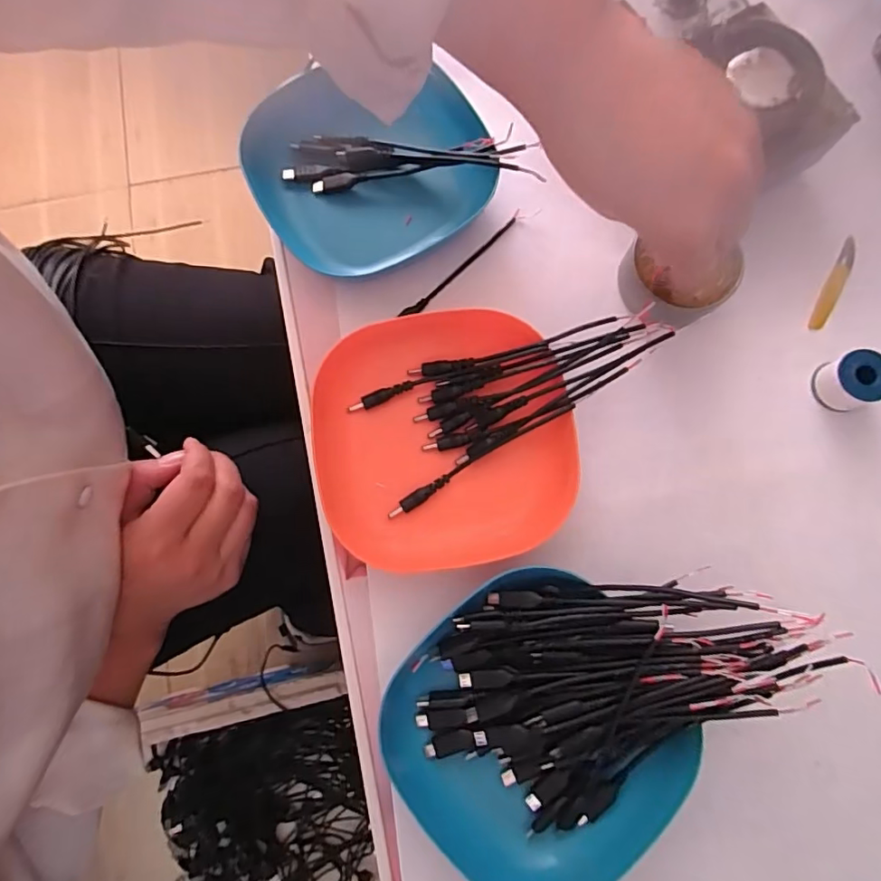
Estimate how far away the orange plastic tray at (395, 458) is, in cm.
30.4
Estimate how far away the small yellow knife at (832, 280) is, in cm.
33.3
